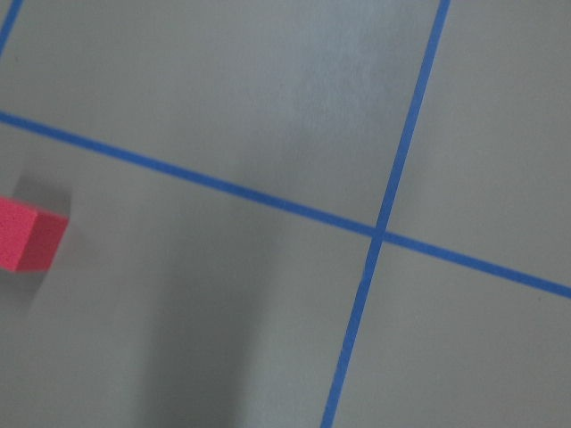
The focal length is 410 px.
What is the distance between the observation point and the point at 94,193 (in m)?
0.387

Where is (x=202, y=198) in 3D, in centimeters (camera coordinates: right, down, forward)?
(-7.8, -1.3, 38.8)

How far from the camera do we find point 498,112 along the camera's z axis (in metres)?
0.401

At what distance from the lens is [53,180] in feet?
1.270

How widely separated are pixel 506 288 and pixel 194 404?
0.307m

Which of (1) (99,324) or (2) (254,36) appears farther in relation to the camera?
(2) (254,36)

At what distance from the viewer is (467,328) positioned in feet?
1.254

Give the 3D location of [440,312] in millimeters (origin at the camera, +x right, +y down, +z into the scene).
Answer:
(144, 93, 383)

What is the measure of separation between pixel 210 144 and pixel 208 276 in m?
0.125

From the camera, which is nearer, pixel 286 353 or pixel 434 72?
pixel 286 353

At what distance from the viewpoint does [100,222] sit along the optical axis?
385 mm

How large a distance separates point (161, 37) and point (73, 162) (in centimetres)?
14.7

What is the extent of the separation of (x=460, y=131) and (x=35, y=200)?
41.0cm

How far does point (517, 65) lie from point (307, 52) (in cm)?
20.8

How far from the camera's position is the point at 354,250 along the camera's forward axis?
38.6 cm

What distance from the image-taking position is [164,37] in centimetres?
40.0

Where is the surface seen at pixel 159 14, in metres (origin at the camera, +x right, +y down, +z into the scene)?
(-0.124, -0.194, 0.402)

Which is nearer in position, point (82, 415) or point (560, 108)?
point (82, 415)

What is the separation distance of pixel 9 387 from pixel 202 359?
6.92 inches

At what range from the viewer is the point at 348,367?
376 millimetres

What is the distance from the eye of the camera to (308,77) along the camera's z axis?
1.313ft
